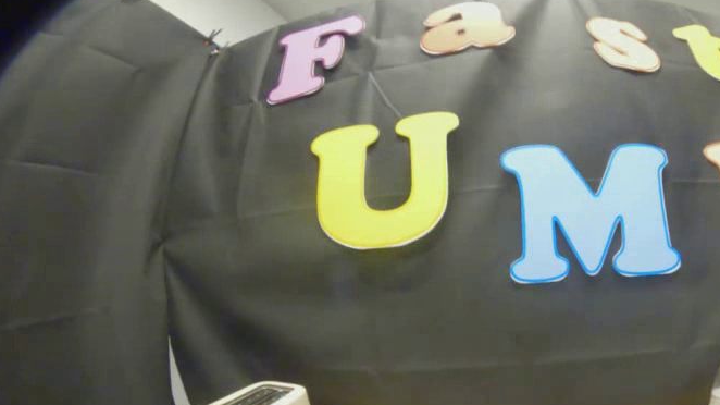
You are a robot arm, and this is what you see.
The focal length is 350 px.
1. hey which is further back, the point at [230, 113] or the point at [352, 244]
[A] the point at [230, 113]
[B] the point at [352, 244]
A
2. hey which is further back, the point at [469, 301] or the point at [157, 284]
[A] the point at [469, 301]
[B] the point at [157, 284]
B
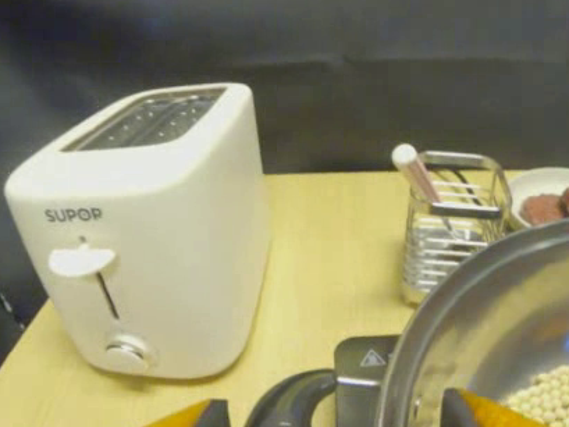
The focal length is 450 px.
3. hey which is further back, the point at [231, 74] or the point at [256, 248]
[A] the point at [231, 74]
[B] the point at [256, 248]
A
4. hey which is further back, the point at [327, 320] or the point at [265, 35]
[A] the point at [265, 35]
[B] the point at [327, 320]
A
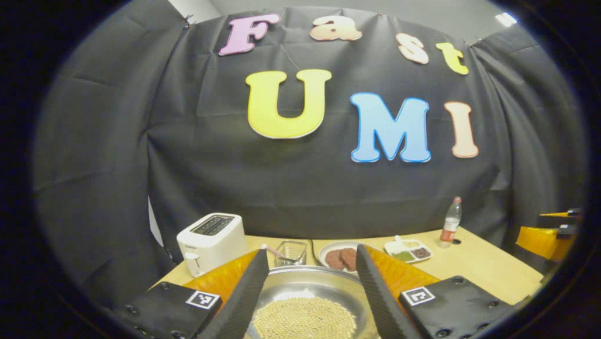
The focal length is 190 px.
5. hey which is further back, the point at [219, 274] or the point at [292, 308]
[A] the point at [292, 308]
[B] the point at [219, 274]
A
